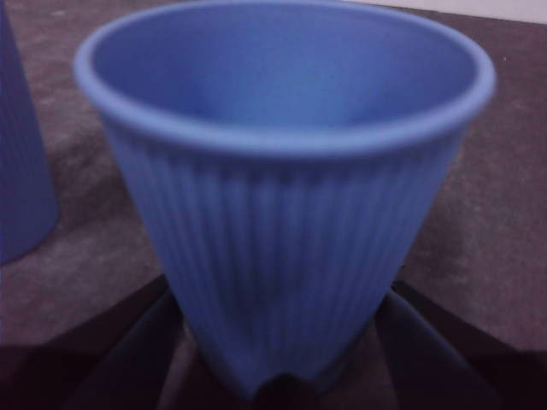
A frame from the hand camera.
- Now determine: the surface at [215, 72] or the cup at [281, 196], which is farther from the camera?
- The surface at [215, 72].
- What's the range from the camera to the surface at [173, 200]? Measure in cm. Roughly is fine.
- 6 cm.
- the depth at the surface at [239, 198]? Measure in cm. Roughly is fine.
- 6 cm.
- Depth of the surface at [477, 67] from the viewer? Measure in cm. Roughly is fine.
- 7 cm.
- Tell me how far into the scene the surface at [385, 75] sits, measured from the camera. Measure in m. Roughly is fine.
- 0.10 m.
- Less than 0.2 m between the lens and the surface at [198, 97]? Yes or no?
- Yes.
